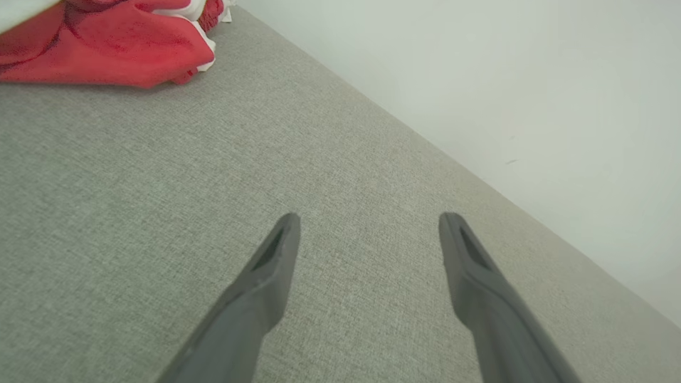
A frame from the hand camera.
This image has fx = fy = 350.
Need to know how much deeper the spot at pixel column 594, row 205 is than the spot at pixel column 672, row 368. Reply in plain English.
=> The front-to-back separation from the spot at pixel column 672, row 368 back to the spot at pixel column 594, row 205 is 23 centimeters.
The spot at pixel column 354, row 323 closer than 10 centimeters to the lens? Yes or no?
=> no
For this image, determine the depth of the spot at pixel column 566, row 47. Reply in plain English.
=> The distance between the lens and the spot at pixel column 566, row 47 is 50 centimeters.
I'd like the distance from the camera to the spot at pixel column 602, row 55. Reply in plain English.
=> The range from the camera to the spot at pixel column 602, row 55 is 50 centimeters.
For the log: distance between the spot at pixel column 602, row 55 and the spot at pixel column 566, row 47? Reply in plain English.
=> The spot at pixel column 566, row 47 lies at a distance from the spot at pixel column 602, row 55 of about 6 centimeters.
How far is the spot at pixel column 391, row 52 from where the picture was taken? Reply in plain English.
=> From where the picture was taken, the spot at pixel column 391, row 52 is about 57 centimeters away.
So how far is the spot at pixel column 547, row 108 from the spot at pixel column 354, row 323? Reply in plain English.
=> The 3D distance between the spot at pixel column 547, row 108 and the spot at pixel column 354, row 323 comes to 53 centimeters.
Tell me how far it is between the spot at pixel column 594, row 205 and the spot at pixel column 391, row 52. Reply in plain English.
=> Measured point to point, the spot at pixel column 594, row 205 and the spot at pixel column 391, row 52 are 46 centimeters apart.
